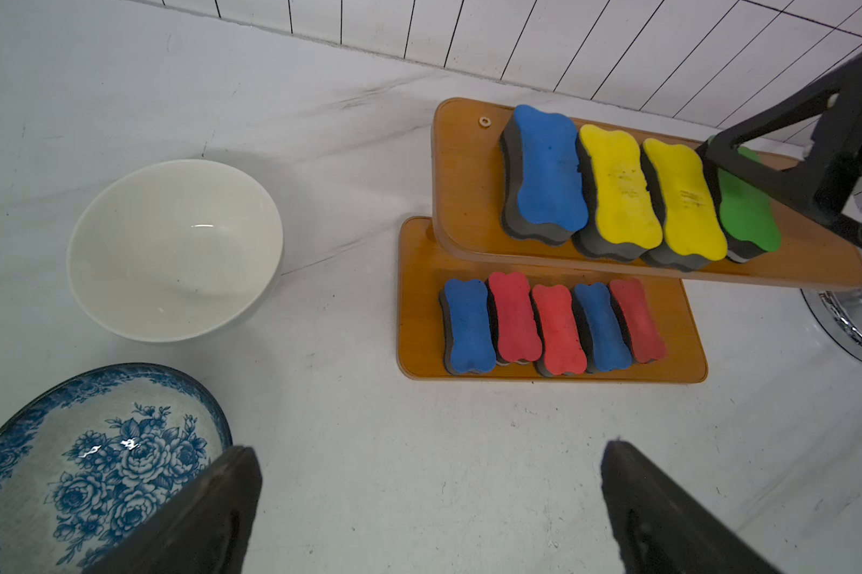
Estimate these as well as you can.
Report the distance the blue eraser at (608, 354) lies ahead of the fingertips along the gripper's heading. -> 16.6 centimeters
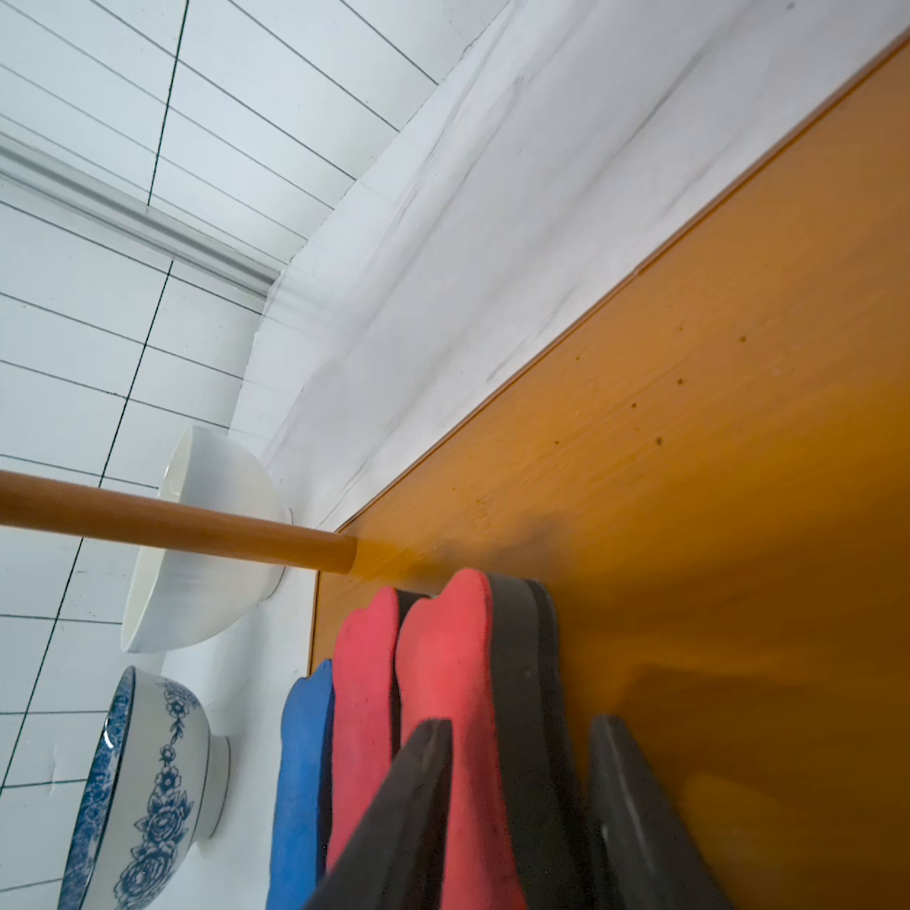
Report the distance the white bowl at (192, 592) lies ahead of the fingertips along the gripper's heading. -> 13.8 centimeters
